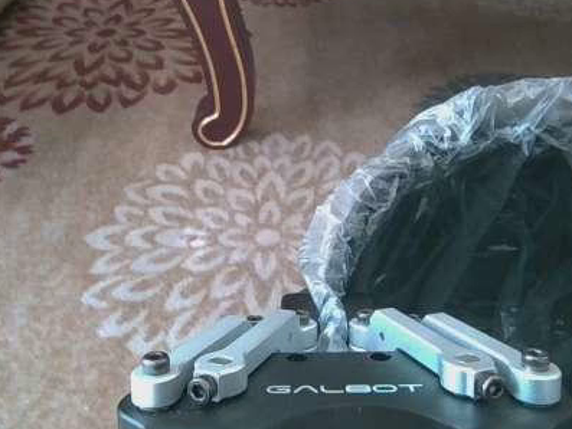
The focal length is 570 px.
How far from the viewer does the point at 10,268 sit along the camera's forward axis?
2.294 feet

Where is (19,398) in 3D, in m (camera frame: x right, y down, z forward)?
(-0.264, 0.182, 0.579)

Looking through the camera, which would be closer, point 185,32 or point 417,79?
point 417,79

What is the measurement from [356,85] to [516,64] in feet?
1.077

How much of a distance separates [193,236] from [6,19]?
798mm

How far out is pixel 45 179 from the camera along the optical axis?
0.820 meters

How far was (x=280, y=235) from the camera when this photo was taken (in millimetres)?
740

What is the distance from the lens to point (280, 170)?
0.832 meters

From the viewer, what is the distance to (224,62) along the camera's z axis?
0.774 metres

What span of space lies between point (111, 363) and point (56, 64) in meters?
0.681

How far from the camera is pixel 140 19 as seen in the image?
1196 mm

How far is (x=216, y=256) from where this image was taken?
0.714 metres

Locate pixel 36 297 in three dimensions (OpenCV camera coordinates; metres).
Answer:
(-0.288, 0.095, 0.669)

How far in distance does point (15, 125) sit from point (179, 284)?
450 millimetres

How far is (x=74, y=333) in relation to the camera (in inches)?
24.91

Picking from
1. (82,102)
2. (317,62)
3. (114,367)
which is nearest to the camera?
(114,367)

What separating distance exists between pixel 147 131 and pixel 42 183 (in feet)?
0.587

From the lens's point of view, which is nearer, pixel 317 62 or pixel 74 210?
pixel 74 210

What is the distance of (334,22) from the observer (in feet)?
3.900

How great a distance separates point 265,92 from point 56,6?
0.602m

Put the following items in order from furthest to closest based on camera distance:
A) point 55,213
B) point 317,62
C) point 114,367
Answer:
1. point 317,62
2. point 55,213
3. point 114,367

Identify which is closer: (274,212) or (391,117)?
(274,212)

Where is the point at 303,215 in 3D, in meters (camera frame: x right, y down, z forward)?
(0.024, 0.000, 0.764)
